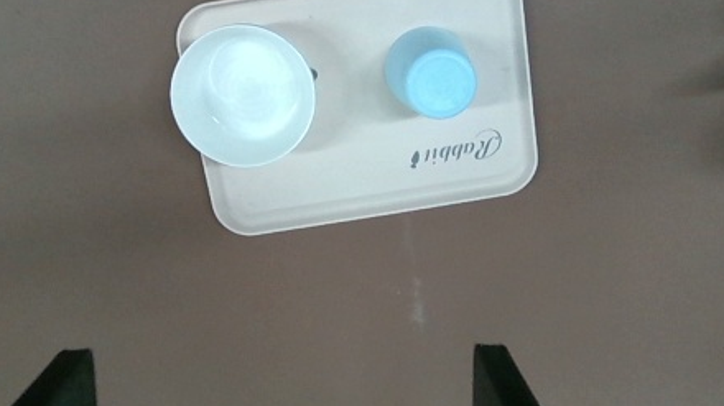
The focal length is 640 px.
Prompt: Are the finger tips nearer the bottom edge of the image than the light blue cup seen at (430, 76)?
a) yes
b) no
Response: a

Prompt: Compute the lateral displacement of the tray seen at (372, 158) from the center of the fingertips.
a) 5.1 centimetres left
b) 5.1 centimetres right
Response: b

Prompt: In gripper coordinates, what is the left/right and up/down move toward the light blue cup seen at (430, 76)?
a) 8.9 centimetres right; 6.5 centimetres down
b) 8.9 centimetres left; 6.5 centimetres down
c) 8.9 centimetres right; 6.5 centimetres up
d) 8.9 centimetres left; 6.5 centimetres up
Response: c

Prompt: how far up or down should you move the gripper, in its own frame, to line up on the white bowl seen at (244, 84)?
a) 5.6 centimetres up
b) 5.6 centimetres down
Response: a

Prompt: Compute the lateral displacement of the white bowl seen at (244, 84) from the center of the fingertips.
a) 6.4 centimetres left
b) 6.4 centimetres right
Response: a

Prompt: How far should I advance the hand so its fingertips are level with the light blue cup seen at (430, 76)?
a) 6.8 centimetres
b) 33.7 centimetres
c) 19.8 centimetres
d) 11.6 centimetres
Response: b

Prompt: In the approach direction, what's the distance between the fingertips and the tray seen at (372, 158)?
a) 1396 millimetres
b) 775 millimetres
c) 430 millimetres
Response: c

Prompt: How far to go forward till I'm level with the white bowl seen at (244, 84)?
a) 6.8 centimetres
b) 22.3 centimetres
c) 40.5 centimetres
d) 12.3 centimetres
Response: c

